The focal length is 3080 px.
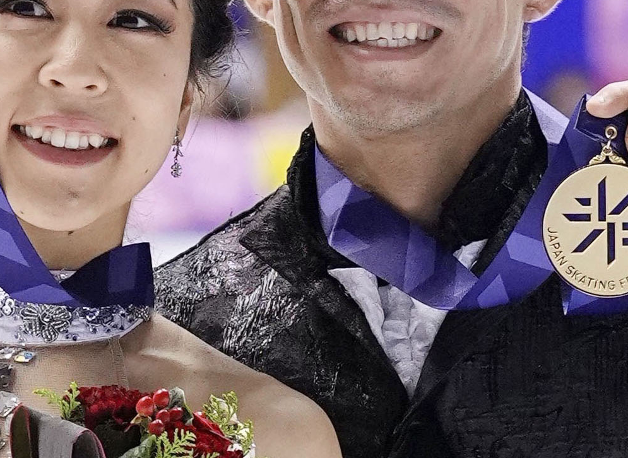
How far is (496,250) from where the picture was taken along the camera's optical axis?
16.3 ft

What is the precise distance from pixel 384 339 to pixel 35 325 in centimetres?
72

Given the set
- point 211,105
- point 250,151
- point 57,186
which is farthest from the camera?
point 250,151

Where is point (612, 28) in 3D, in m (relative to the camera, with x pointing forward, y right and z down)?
(8.89, 0.86, -0.58)

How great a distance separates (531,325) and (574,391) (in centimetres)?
13

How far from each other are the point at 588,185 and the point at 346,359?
0.69m

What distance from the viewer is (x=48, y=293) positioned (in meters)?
4.37

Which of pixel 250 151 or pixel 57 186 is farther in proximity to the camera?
pixel 250 151

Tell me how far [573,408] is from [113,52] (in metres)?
0.98

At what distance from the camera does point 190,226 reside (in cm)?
896

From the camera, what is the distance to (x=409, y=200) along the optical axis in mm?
5198

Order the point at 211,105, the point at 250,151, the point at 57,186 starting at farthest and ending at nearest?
1. the point at 250,151
2. the point at 211,105
3. the point at 57,186

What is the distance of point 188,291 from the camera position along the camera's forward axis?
5.20 m

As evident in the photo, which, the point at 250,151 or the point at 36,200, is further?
the point at 250,151

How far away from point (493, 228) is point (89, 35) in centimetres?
93

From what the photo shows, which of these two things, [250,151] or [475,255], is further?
[250,151]

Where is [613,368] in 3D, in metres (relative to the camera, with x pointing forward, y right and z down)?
(4.90, 0.47, 0.22)

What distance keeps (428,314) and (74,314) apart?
2.33 feet

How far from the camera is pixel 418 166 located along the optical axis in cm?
516

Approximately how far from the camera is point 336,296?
4.98 meters

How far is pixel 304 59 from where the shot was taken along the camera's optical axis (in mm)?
4983

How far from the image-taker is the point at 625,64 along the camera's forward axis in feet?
29.4

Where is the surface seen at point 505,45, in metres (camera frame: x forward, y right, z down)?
(5.08, 0.32, -0.30)
